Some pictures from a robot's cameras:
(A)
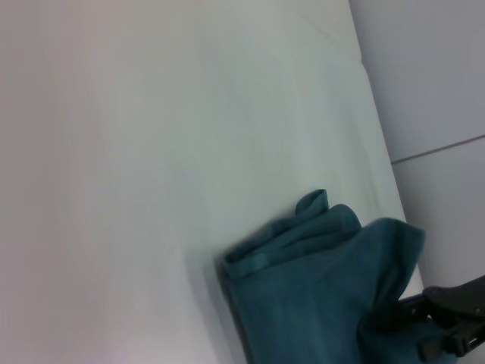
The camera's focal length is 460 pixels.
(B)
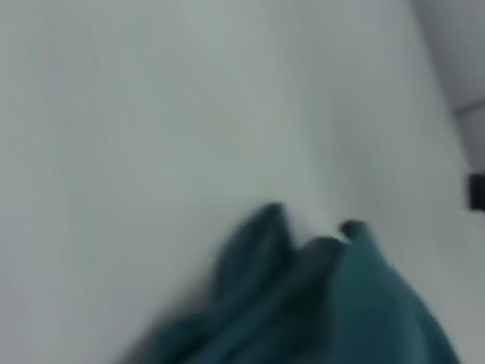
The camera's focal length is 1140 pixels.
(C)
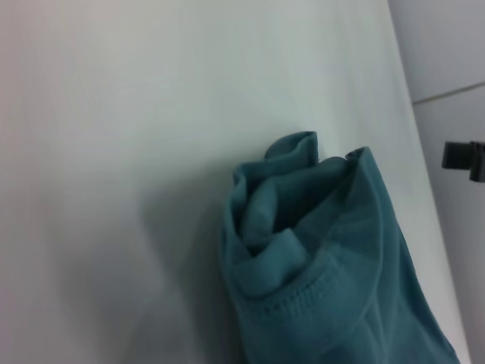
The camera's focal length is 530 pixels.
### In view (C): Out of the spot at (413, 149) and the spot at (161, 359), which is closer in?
The spot at (161, 359), I think.

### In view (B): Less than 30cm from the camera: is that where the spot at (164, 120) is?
no

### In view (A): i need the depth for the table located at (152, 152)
It's roughly 32.7cm from the lens.

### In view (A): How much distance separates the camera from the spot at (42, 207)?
The camera is 24.4cm from the spot at (42, 207).

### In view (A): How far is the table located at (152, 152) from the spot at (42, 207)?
My estimate is 9.9cm.

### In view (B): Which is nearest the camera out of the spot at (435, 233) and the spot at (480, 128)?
The spot at (435, 233) is nearer the lens.

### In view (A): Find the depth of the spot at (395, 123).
Looks like 89.3cm.

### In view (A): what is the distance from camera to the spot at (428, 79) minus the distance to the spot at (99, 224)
58.6cm farther.

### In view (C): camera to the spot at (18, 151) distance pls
It's about 17.7cm away.

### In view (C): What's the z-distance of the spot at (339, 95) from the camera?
Maybe 48.9cm.

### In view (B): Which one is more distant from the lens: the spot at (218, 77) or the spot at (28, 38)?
The spot at (218, 77) is further.

